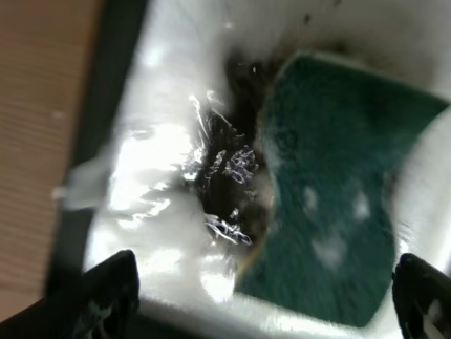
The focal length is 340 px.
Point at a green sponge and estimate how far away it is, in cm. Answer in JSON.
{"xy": [345, 119], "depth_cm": 13.3}
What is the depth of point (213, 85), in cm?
16.6
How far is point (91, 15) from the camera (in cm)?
17.3
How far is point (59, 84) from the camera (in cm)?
18.3
